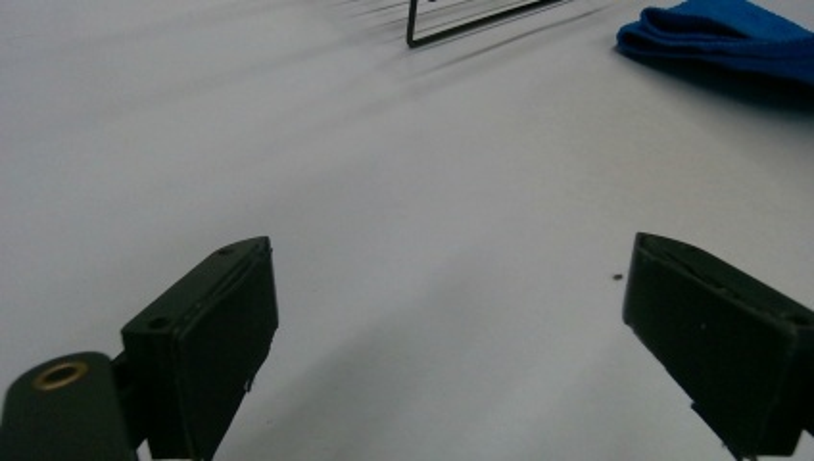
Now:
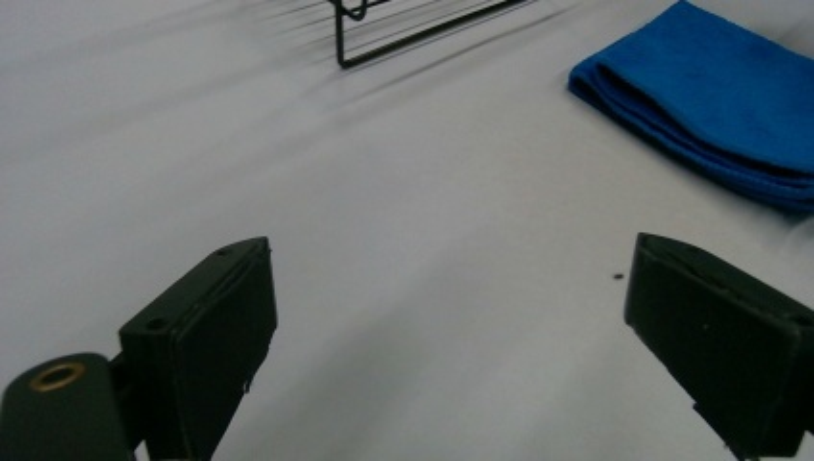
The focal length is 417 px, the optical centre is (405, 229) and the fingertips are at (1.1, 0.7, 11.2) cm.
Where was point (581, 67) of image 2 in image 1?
[631, 24]
